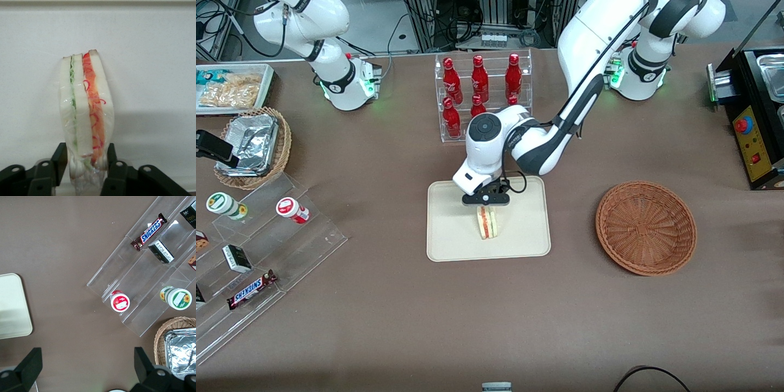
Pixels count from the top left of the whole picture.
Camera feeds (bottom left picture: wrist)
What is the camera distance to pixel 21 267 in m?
0.611

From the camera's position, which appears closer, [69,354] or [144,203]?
[144,203]

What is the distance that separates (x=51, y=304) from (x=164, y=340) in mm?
451

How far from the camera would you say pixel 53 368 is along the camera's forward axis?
0.691 metres

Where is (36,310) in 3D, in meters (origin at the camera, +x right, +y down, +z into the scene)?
(-0.241, 0.064, 0.643)

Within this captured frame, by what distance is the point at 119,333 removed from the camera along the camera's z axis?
0.654 m

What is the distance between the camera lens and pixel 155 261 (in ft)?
1.942

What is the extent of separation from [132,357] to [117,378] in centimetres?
11.6

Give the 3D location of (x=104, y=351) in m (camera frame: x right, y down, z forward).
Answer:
(0.028, 0.237, 0.670)

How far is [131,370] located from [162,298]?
392 millimetres

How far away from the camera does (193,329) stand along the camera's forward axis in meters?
0.580

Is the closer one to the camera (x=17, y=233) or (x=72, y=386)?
(x=17, y=233)

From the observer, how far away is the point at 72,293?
0.625m

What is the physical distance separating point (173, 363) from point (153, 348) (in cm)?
8.2

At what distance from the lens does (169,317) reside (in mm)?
643

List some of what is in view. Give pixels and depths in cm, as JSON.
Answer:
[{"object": "tray", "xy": [10, 301], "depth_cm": 63.7}]

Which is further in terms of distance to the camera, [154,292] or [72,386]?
[72,386]

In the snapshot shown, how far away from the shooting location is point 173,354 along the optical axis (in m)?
0.587
